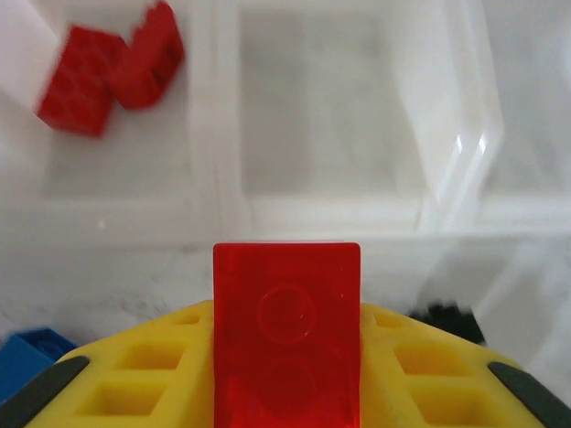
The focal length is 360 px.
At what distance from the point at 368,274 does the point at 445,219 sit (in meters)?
0.058

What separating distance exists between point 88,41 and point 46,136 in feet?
0.209

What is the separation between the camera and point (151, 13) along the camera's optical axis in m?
0.204

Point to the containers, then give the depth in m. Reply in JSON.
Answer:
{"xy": [331, 212], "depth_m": 0.186}

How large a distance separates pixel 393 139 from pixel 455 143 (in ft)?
0.227

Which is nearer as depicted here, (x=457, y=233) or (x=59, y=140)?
(x=457, y=233)

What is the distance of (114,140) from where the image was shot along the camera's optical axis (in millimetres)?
225

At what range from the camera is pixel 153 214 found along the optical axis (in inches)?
6.96

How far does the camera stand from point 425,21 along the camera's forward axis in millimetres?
193

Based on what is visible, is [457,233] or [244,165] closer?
[457,233]

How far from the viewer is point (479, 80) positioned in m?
0.166

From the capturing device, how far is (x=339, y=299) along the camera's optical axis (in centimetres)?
7.6

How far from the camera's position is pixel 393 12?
23.1 cm

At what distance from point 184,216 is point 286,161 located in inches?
3.24

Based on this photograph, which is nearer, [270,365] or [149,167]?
[270,365]

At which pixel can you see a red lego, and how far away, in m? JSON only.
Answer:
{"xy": [285, 304], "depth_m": 0.076}

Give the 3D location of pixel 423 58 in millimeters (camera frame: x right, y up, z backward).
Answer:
(76, 87, -197)

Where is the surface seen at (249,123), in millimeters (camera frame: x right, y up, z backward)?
(-24, 59, -235)

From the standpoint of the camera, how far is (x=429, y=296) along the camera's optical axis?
0.223m
